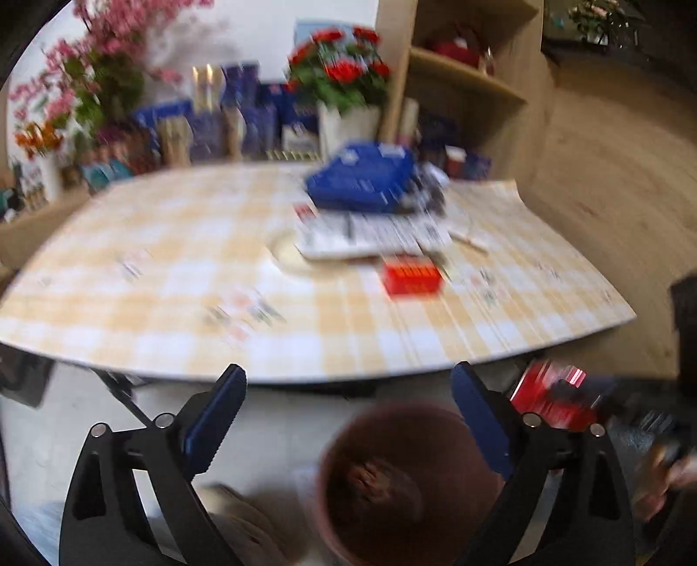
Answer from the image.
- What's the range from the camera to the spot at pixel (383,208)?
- ~13.4 in.
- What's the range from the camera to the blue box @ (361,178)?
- ~14.1 in.
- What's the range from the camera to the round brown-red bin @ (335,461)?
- ~11.3 in.
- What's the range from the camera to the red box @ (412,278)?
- ~10.1 in.
